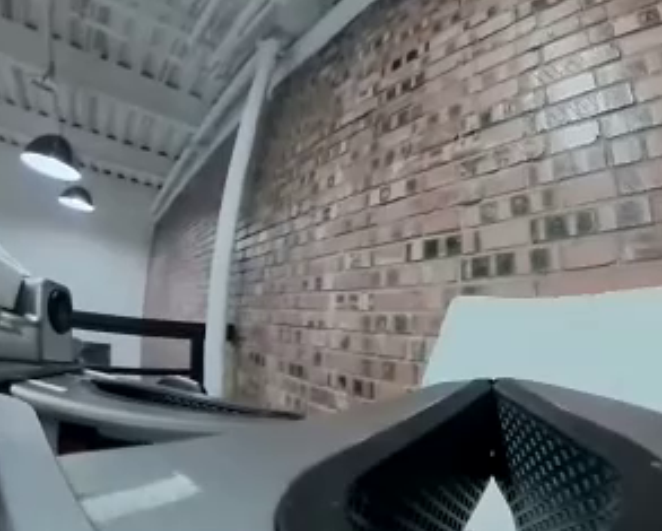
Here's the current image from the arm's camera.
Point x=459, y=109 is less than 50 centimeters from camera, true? no
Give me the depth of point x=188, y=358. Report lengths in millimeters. 2049 millimeters
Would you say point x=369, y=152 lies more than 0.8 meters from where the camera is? yes
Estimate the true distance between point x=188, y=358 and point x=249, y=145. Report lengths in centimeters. 119 centimeters
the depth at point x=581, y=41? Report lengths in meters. 0.50 meters
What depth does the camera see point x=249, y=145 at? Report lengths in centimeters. 184 centimeters
